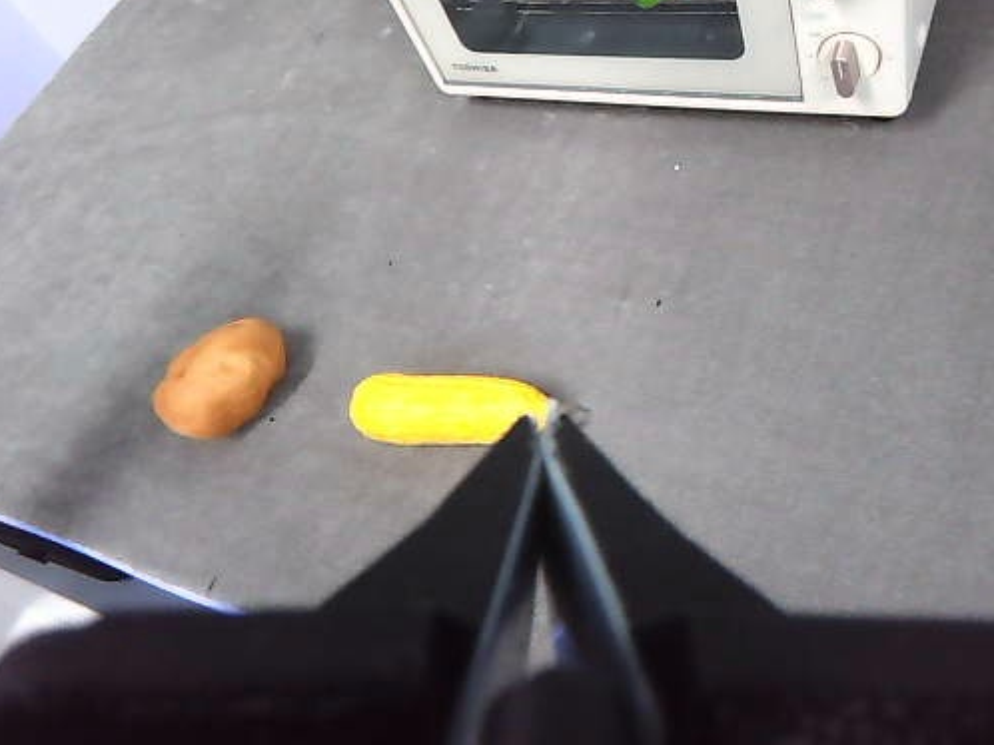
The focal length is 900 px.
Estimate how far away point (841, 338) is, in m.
0.53
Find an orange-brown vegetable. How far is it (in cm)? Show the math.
Pixel: (214, 390)
Edges: (191, 346), (258, 413)
Apparent span = sqrt((258 - 191)^2 + (413 - 346)^2) = 95 px
Actual span ≈ 6.3 cm
Distance = focal length * actual span / apparent span = 900 * 6.3 / 95 = 59.7 cm
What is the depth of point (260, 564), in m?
0.56
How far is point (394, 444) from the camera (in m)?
0.57
